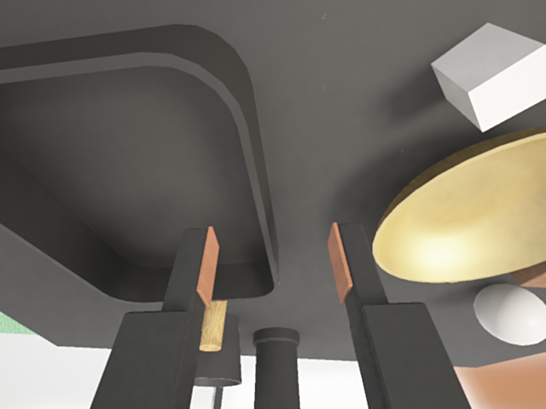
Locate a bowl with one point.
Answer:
(470, 214)

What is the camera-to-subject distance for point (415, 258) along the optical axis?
0.223 metres

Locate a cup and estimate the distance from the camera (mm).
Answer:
(222,360), 335 mm

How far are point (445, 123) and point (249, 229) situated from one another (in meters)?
0.164

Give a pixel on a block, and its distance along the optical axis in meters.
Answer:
(493, 75), 0.097 meters

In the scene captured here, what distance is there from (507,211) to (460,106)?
0.136 meters

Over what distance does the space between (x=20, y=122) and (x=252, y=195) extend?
5.81 inches

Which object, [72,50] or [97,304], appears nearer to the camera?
[72,50]

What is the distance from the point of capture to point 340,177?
181 mm

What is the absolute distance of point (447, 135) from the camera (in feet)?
0.511

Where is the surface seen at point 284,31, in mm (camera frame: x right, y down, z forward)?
(5, -81, 115)

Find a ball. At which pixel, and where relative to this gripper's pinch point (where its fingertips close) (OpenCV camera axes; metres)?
(511, 313), offset (0.264, 0.105, 0.144)

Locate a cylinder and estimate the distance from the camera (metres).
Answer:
(213, 326), 0.285 metres

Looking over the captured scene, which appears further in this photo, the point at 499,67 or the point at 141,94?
the point at 141,94

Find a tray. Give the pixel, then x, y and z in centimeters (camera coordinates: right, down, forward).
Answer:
(136, 159), at (-9.3, -3.0, 16.5)

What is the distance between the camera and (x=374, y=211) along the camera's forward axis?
209 millimetres

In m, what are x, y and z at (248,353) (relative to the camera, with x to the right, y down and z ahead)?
(-0.058, 0.358, 0.589)

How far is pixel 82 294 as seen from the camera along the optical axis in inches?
13.21

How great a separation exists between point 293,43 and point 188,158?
0.094m

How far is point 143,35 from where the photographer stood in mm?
103

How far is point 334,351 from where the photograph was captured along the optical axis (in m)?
0.577

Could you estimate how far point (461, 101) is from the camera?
0.116 meters

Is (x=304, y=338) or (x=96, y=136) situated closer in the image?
(x=96, y=136)
